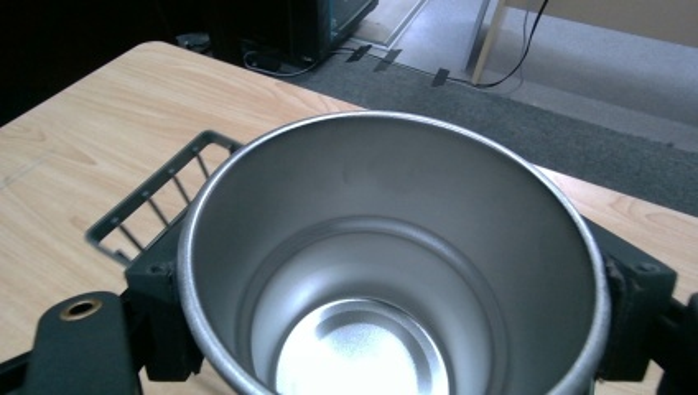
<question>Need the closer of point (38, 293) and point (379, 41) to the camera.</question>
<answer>point (38, 293)</answer>
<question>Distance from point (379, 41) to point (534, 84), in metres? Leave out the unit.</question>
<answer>0.70</answer>
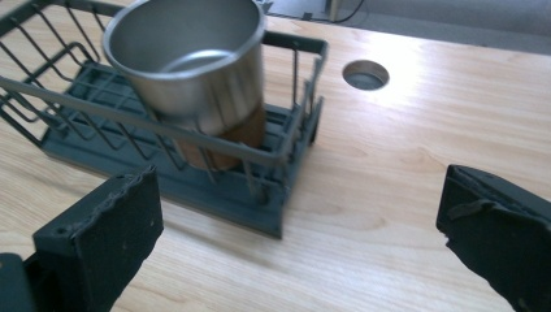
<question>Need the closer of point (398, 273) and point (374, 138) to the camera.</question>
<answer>point (398, 273)</answer>
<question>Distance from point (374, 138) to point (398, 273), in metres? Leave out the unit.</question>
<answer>0.12</answer>
